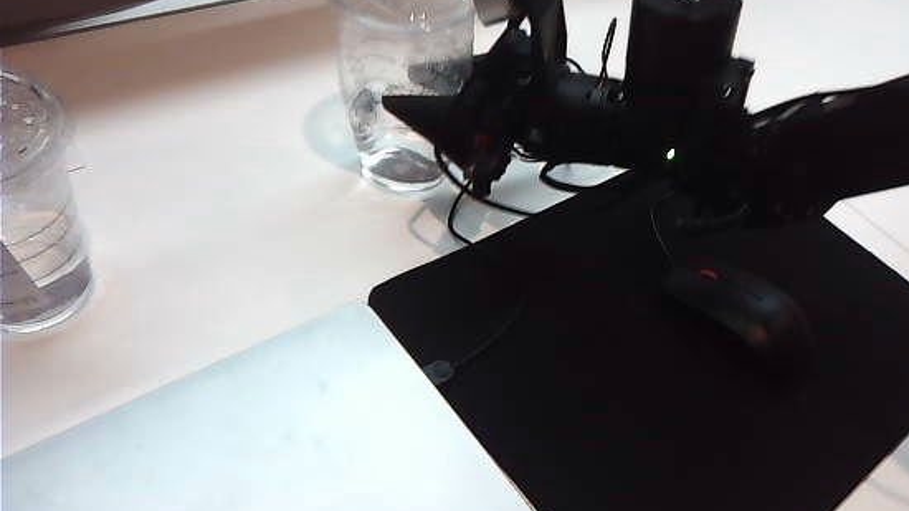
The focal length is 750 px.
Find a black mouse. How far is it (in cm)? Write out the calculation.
Position in the image: (729, 295)
Endpoints: (685, 262), (808, 354)
Size in pixels = sqrt((808 - 685)^2 + (354 - 262)^2) = 154 px
Physical size: about 10.5 cm
Distance = focal length * physical size / size in pixels = 750 * 10.5 / 154 = 51.1 cm
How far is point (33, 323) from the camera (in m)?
0.43
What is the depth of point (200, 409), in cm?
40.1
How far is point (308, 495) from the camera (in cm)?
38.2
